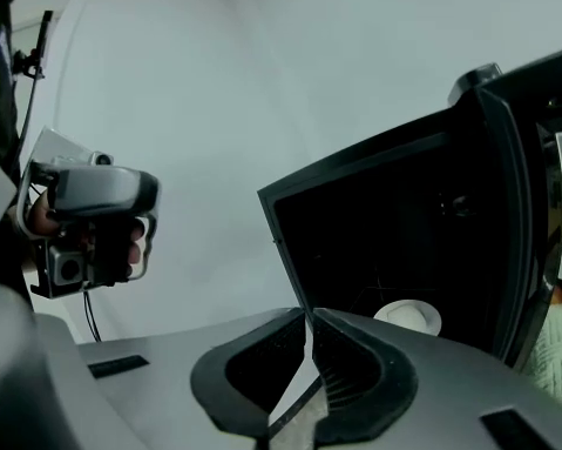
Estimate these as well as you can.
* **the surface at (254, 210) depth estimate:** 71.3 centimetres
* **measured distance the plate @ (408, 316) to the surface at (279, 193):** 36.7 centimetres
* **camera distance the plate @ (408, 316) minus the surface at (354, 155):** 9.6 centimetres
* **depth offset the surface at (383, 73) relative to the surface at (286, 188):** 16.3 centimetres
* **spatial distance the surface at (290, 107) to the surface at (254, 210):** 55.2 centimetres
* **the surface at (205, 142) depth estimate:** 63.1 centimetres
* **the surface at (205, 142) to the surface at (383, 73) dist:** 71.5 centimetres
* **the surface at (279, 193) vs the surface at (290, 107) nearer:** the surface at (279, 193)
